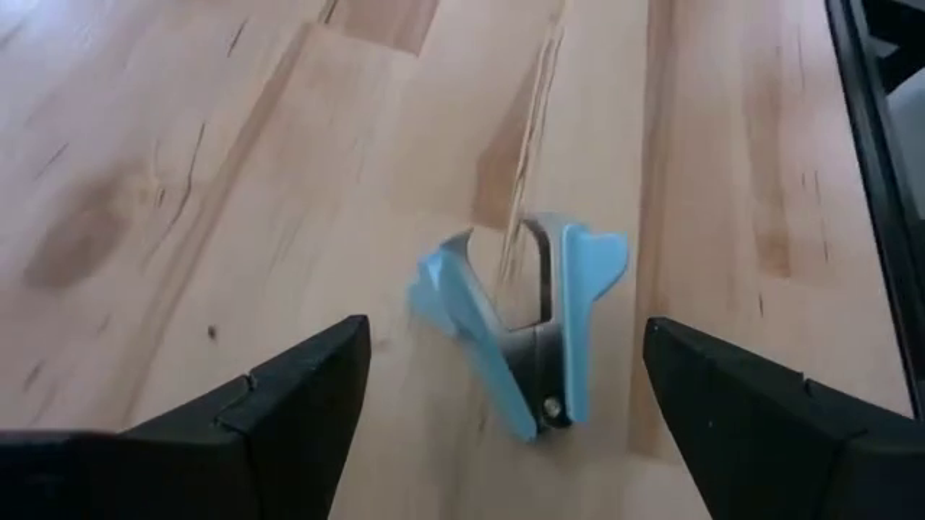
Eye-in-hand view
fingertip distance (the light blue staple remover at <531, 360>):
0.01 m.
